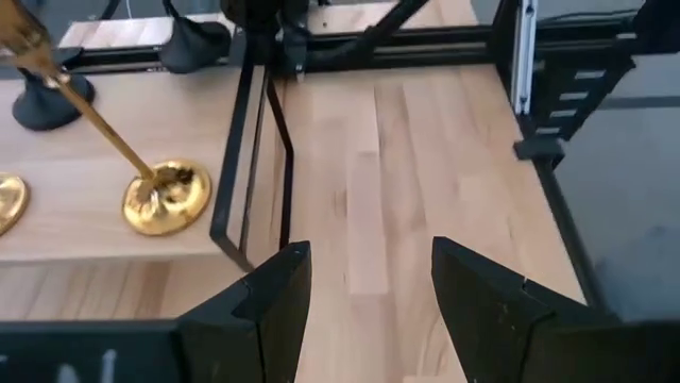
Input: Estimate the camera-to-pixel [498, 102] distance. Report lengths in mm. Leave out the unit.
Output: 498
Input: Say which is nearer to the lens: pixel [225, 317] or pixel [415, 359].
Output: pixel [225, 317]
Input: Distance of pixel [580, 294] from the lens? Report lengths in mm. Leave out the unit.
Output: 354
